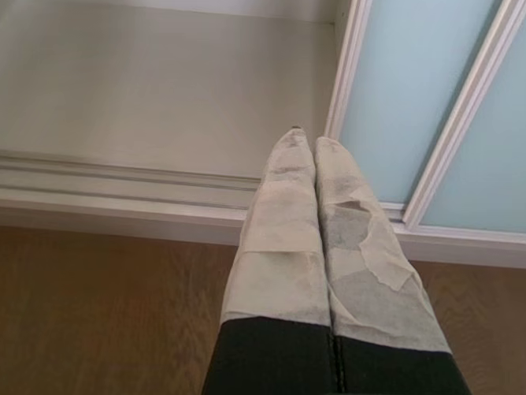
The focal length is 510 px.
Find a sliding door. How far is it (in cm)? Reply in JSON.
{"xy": [425, 51], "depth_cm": 60.0}
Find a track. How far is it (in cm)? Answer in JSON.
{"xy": [71, 180], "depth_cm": 85.2}
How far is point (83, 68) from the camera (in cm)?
100.7
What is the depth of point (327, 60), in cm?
104.2
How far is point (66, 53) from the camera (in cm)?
102.9
